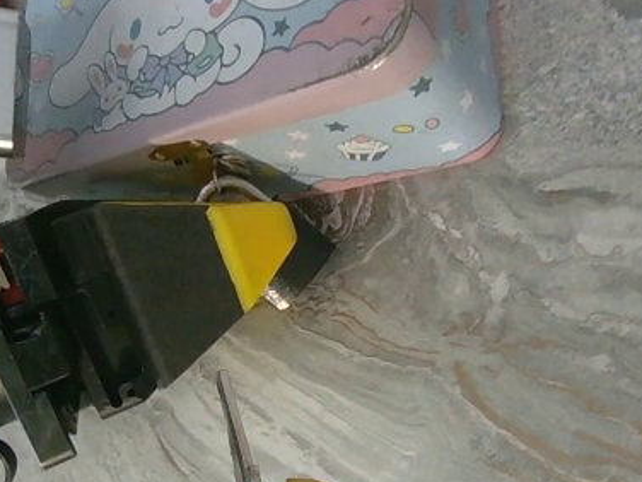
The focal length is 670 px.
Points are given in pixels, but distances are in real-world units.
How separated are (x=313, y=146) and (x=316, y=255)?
44 mm

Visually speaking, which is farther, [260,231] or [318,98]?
[260,231]

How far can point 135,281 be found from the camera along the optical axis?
18.6 centimetres

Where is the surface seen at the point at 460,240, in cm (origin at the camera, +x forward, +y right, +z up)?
(22.3, 4.5, 0.0)

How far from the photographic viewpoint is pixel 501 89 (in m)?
0.23

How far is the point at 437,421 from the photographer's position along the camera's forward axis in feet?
0.69

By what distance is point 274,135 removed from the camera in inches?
7.94

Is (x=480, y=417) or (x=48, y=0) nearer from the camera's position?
(x=480, y=417)

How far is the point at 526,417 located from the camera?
19.7cm

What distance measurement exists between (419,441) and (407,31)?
0.409 ft

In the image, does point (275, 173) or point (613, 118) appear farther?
point (275, 173)

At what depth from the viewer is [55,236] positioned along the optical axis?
0.18m

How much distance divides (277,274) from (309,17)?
3.41 inches

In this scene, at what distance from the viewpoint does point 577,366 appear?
0.635ft

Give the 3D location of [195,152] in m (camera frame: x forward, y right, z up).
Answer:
(0.214, -0.041, 0.028)

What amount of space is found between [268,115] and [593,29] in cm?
10.7

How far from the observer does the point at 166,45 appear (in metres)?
0.21
